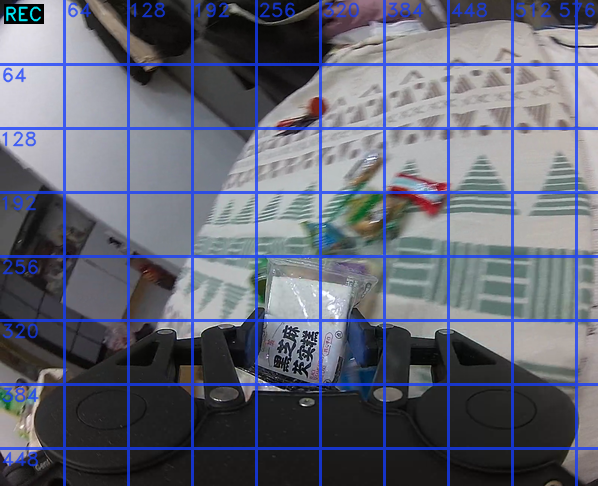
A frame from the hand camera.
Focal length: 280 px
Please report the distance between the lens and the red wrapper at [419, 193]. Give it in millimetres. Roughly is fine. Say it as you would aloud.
Two hundred forty-one millimetres

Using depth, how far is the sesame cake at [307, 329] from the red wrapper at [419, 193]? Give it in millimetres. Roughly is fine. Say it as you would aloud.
One hundred seventy-nine millimetres

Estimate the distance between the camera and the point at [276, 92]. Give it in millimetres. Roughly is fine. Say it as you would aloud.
Seven hundred thirty-four millimetres

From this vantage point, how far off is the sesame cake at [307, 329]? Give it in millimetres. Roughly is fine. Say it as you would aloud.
One hundred twenty-five millimetres

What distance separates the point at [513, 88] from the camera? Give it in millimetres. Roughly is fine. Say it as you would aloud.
Two hundred twenty-three millimetres

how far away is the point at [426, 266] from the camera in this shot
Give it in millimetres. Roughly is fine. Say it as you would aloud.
Two hundred nineteen millimetres

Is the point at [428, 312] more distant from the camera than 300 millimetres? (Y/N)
N

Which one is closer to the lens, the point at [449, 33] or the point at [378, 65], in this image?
The point at [449, 33]

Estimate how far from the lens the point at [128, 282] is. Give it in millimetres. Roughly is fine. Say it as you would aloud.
Two thousand two hundred sixty millimetres

